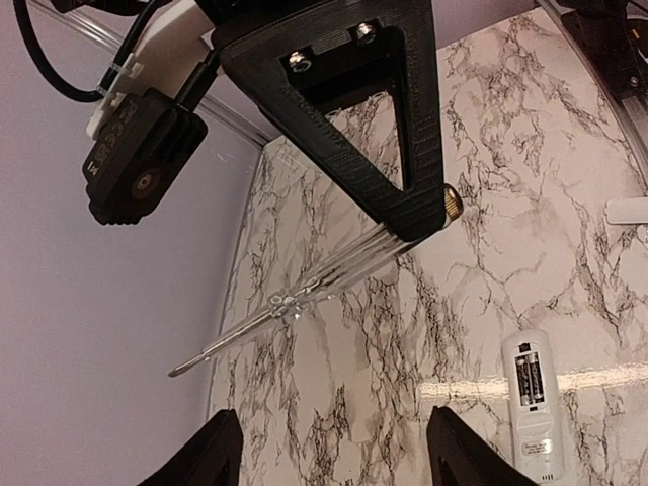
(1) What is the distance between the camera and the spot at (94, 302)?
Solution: Estimated at 49.9cm.
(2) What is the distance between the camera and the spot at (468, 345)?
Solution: Estimated at 32.3cm.
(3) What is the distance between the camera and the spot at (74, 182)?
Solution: Estimated at 50.2cm.
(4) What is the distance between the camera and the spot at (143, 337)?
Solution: Estimated at 55.3cm.
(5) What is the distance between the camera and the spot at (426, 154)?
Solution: Estimated at 9.6cm.
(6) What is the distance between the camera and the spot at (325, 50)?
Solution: Estimated at 8.6cm.
